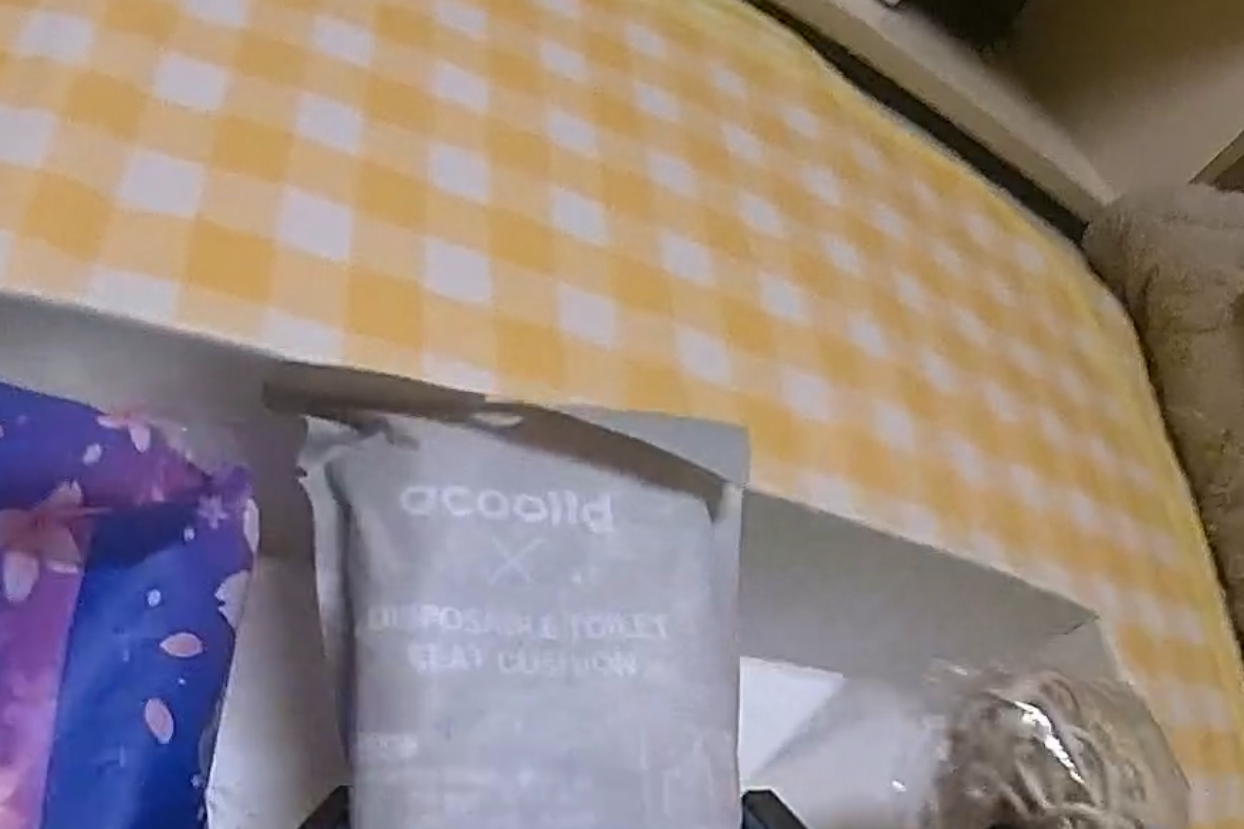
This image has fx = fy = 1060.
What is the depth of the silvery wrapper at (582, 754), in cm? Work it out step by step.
True span ~ 4.9 cm
Endpoints: (354, 762), (736, 750)
Apparent span = sqrt((736 - 354)**2 + (762 - 750)**2) = 382 px
Distance from the camera = focal length * true span / apparent span = 1060 * 4.9 / 382 = 13.6 cm
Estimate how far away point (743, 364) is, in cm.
30.9
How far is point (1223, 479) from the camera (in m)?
0.47
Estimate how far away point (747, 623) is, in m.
0.24
